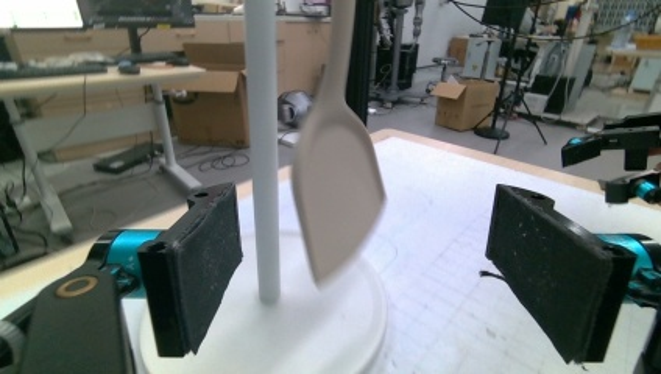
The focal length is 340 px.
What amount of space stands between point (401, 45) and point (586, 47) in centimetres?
172.2

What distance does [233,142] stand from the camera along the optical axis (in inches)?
89.98

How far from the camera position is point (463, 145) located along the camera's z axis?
2.514m

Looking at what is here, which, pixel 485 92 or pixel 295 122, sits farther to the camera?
pixel 485 92

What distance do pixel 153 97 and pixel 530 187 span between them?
1.753 meters

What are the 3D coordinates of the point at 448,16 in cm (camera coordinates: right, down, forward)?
(150.9, -214.4, 425.1)

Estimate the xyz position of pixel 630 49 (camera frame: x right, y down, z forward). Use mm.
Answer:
(2424, -1097, 2697)

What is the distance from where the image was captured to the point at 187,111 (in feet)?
7.204

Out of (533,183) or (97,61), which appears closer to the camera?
(533,183)

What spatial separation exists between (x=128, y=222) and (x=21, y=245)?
378mm

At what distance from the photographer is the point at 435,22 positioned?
13.913ft

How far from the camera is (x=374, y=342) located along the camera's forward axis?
10.18 inches

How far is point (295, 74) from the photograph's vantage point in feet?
10.055

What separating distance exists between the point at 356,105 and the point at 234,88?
918 mm

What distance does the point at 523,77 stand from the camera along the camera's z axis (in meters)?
3.345

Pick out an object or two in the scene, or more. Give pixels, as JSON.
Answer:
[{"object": "spatula", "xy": [339, 194]}]

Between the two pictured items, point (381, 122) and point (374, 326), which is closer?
point (374, 326)

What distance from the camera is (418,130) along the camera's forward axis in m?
2.826
